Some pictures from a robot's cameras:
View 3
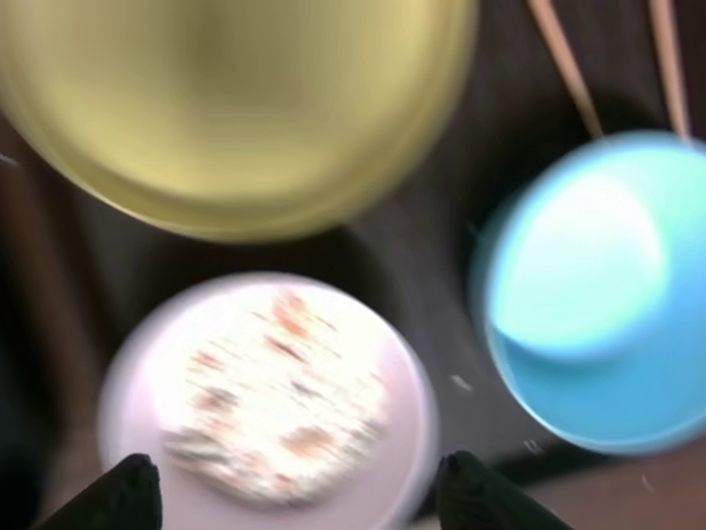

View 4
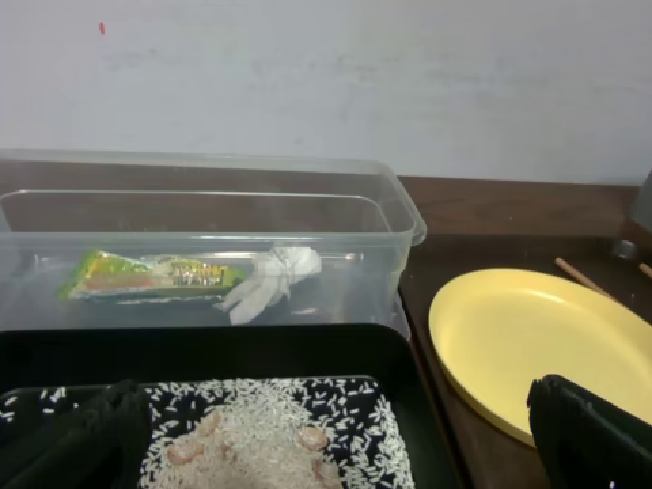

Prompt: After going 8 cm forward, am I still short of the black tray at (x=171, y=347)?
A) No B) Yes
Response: B

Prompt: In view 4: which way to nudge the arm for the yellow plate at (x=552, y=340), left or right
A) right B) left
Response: A

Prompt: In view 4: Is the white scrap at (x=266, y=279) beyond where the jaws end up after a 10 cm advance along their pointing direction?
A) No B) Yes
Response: B

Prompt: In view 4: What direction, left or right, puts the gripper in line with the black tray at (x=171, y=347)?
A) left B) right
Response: A

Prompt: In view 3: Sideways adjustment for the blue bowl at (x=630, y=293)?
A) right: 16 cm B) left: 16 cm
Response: A

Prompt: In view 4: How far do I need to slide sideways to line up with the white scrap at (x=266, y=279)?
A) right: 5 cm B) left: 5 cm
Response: B

